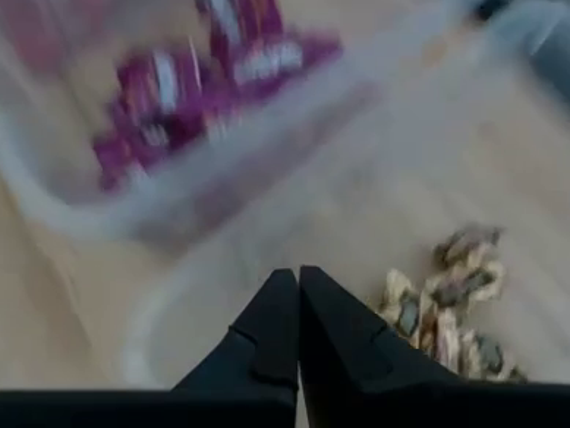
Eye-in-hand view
Compute the depth of the point at (559, 148) in camera coordinates. In cm, please. Round it.
37
I need to know which is nearer the camera, the point at (364, 27) or the point at (72, 268).
point at (72, 268)
Say the depth of the point at (205, 151). In cm, please. Round it.
35
Report the depth value at the point at (161, 170). In cm, please. Round it.
34
how far away is the point at (35, 214) from the camera in this shot
In cm, please. Round it.
33
how far away is the point at (349, 100) from the camera in this shot
In cm, please. Round it.
37
What's the length of the vector from the point at (72, 268) to the point at (559, 148) (cm)? Round it.
36
Find the distance between the point at (35, 214) and the point at (364, 27). In cm, please. Round it.
30
